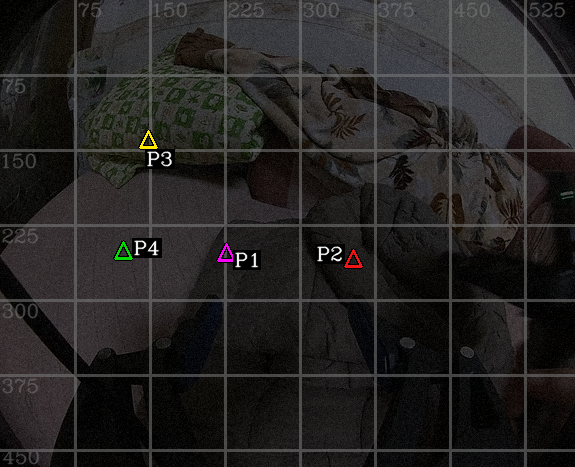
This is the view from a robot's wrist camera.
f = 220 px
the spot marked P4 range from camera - 0.274 m
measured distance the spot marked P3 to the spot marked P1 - 0.322 m
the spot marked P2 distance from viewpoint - 0.218 m
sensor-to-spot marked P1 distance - 0.242 m
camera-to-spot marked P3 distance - 0.351 m
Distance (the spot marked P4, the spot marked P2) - 0.324 m
